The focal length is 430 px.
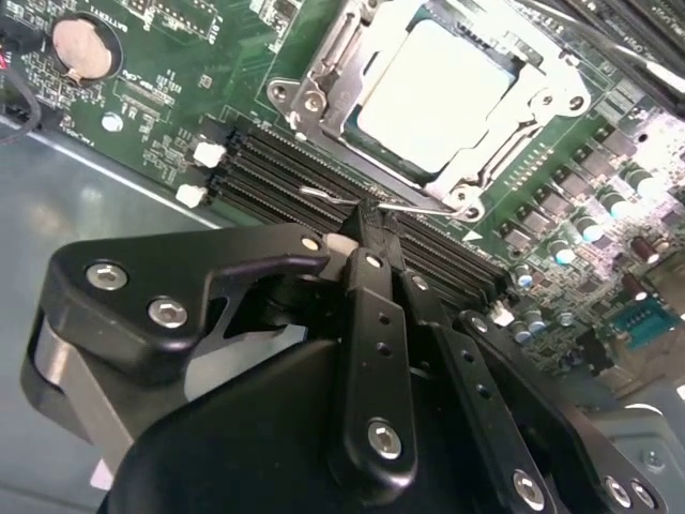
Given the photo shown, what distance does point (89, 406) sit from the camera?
0.219 ft

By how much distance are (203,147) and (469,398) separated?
124 millimetres

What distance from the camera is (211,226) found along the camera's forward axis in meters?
0.187

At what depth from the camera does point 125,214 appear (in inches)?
6.61

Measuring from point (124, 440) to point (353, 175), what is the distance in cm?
13.5

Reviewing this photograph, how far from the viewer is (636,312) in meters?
0.207

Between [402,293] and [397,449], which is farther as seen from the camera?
[402,293]

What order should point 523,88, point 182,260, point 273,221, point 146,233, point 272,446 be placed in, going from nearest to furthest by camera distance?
point 272,446 → point 182,260 → point 523,88 → point 146,233 → point 273,221

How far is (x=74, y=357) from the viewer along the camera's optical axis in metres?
0.067

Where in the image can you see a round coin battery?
(82, 46)

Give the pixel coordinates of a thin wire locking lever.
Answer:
(331, 197)

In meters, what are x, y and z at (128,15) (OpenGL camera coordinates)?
(-0.073, 0.083, -0.146)

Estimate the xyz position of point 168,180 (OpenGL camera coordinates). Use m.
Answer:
(-0.074, 0.032, -0.183)

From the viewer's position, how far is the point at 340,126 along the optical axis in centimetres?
15.7

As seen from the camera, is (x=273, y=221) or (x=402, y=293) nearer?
(x=402, y=293)

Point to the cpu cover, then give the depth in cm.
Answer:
(534, 91), 14.7 cm

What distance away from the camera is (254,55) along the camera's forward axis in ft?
0.496

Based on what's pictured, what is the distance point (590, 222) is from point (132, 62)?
0.192 metres

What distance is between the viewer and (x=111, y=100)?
16.3cm

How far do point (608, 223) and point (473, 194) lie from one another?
0.211 feet
